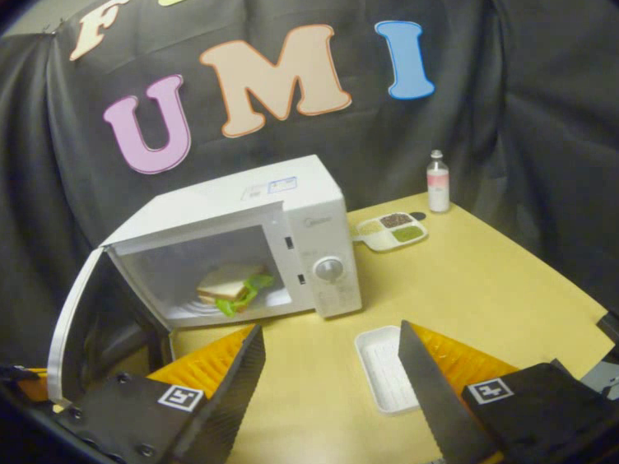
Question: How much extra depth does the surface at (206, 152) have over the surface at (280, 173) in cm? Just the number.
Answer: 17.9

Question: Which is farther away in this picture, the surface at (379, 264) or the surface at (334, 363)?
Answer: surface at (379, 264)

Question: Is the surface at (174, 280) more distant from the camera than 120 centimeters?
Answer: nope

Question: How far is the surface at (230, 305) away from the surface at (280, 173) in cm? Just the number.
Answer: 28.9

